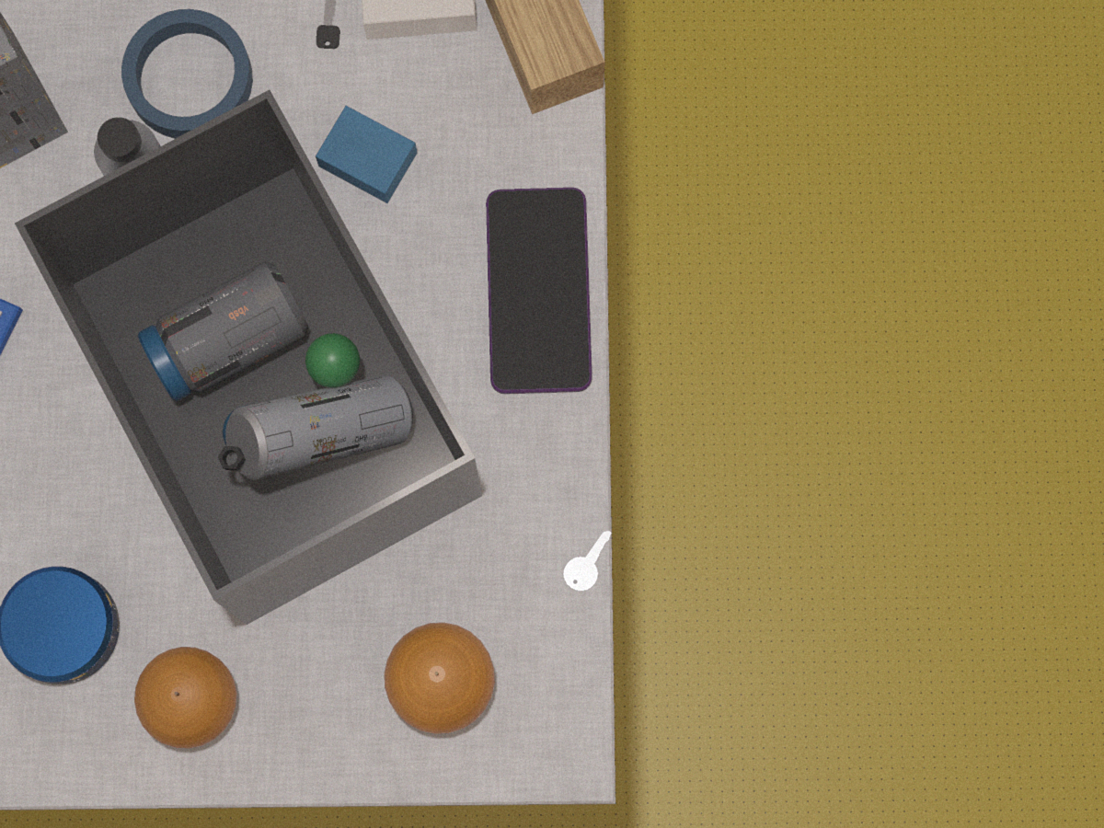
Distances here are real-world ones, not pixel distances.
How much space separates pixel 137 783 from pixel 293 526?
22.0 cm

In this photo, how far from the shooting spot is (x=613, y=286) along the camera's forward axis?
8.506 ft

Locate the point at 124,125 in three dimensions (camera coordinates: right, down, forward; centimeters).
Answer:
(-31.1, -21.0, 166.4)

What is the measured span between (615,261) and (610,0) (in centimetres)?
31.3

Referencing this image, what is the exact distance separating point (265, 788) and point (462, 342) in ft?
1.197

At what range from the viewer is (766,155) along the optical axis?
262.2 centimetres

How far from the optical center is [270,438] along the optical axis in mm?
1614

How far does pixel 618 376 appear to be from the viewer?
8.442 feet

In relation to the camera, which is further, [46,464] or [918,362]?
[918,362]

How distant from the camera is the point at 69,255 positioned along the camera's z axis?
66.40 inches

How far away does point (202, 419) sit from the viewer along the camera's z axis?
1.730m

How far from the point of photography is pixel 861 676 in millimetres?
2510

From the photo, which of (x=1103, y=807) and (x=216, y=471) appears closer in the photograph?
(x=216, y=471)

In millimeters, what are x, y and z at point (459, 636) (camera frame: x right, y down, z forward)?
(-66, 159, 1641)

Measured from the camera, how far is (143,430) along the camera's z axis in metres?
1.654

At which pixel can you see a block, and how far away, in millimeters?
[366, 154], 1743 millimeters

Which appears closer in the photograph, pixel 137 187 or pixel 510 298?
pixel 137 187

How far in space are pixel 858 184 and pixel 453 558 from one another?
106.4 cm
